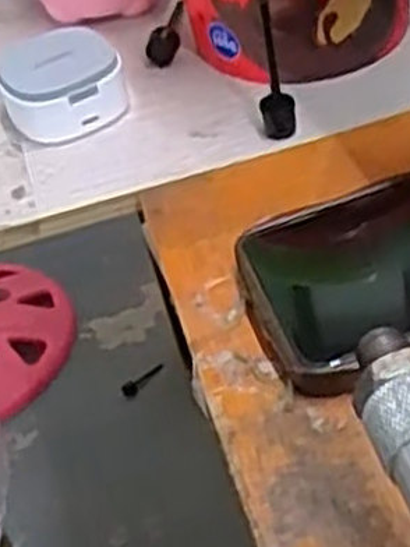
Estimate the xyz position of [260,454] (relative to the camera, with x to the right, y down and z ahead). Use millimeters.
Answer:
(17, 55, 316)

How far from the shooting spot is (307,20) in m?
0.444

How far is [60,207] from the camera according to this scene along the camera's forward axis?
423 mm

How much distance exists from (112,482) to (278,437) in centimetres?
92.8

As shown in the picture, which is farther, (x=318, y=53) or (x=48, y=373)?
(x=48, y=373)

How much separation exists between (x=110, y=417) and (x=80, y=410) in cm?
4.2

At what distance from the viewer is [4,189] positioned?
438 millimetres

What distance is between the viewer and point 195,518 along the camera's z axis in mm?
1159

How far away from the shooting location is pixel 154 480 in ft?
3.972

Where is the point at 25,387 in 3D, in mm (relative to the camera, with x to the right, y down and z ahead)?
(-233, 148, 1361)

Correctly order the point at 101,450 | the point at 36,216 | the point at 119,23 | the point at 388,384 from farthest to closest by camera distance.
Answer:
the point at 101,450 → the point at 119,23 → the point at 36,216 → the point at 388,384

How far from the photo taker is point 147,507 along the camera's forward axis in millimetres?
1186

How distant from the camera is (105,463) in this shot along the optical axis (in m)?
1.246

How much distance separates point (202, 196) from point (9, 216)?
8.0 cm

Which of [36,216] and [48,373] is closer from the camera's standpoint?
[36,216]

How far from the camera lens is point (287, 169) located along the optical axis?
1.359 ft

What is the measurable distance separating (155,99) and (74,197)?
79 millimetres

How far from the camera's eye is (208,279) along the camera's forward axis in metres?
0.376

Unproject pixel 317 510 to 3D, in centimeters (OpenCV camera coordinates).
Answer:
(3.3, 6.9, 29.8)

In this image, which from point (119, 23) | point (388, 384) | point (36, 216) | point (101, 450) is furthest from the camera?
point (101, 450)

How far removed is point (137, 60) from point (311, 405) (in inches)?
9.11

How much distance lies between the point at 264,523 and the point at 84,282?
3.752 ft

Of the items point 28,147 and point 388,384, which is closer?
point 388,384
